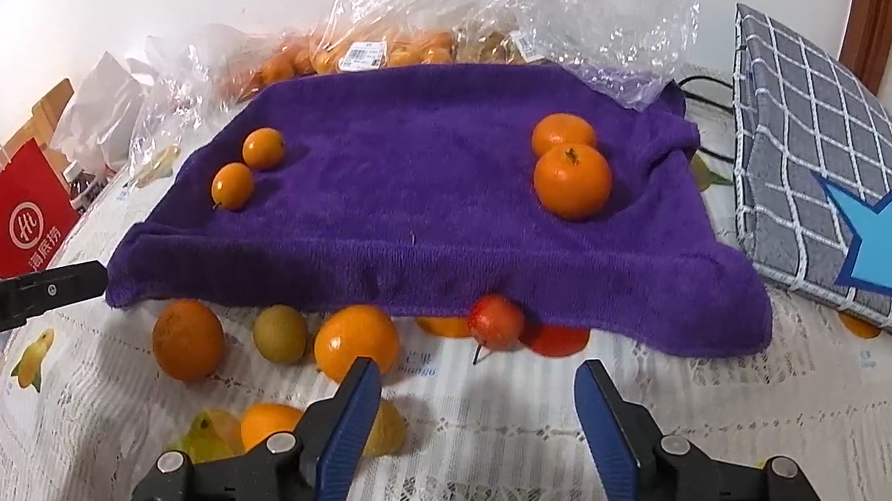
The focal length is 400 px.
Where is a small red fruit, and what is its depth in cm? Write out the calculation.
Location: (495, 319)
Edge pixels: (472, 307), (518, 338)
Size in pixels = sqrt((518 - 472)^2 + (338 - 307)^2) = 55 px
Physical size ≈ 2.2 cm
Distance from the camera = focal length * physical size / size in pixels = 400 * 2.2 / 55 = 16.0 cm
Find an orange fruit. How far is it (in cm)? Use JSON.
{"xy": [188, 343], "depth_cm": 14.8}
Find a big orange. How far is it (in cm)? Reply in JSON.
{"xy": [356, 331], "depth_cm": 14.9}
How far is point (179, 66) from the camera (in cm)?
29.3
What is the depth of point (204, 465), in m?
0.065
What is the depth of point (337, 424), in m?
0.081
